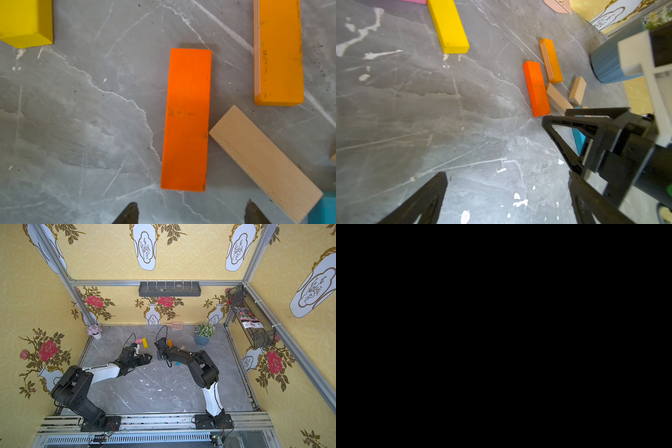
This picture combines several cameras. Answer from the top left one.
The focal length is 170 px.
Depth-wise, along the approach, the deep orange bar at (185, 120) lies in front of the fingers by 3.5 centimetres.
